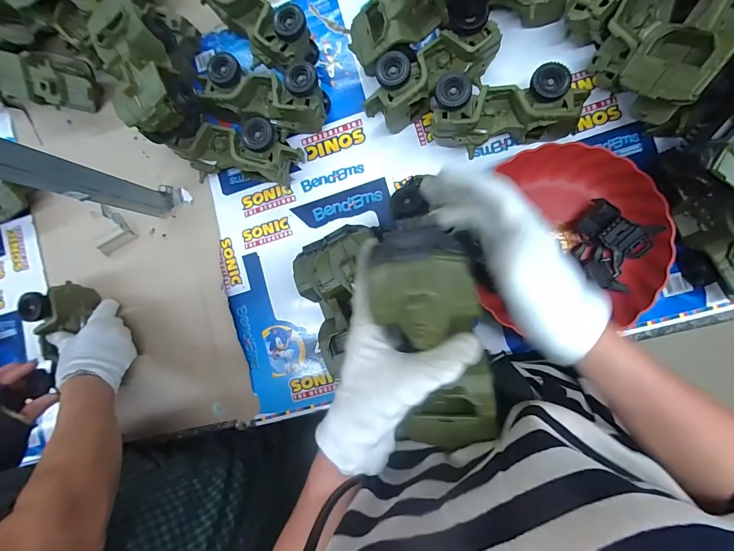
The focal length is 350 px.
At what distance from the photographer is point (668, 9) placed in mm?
390

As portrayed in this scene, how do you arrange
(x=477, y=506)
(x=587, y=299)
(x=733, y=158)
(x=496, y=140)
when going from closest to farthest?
(x=477, y=506) → (x=587, y=299) → (x=733, y=158) → (x=496, y=140)

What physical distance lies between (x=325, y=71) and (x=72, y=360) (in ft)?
1.784

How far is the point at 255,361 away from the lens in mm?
543

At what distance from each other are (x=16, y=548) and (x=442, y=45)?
638 mm

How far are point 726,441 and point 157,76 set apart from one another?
0.635 m

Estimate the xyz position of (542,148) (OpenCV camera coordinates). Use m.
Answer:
(0.223, -0.161, 0.449)

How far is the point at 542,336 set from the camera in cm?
24.0

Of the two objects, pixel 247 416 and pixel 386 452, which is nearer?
pixel 386 452

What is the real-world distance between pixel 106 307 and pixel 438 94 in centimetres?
58.0

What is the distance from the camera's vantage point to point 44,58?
535mm

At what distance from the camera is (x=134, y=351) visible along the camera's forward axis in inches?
21.59

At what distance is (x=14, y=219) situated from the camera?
0.597 m

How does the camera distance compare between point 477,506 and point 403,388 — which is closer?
point 477,506

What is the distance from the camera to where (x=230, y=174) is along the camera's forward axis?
552mm

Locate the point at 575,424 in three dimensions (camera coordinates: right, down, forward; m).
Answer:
(0.165, 0.118, 0.279)

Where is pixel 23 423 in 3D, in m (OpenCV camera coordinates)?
(-0.473, 0.204, 0.486)

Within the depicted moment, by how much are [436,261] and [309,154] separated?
372 mm

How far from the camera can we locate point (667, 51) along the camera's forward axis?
375mm

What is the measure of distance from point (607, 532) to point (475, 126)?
417 millimetres

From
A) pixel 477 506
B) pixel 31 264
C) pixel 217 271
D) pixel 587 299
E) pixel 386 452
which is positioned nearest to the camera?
pixel 477 506

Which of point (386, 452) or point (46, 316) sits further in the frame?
point (46, 316)

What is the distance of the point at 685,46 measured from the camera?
0.362m
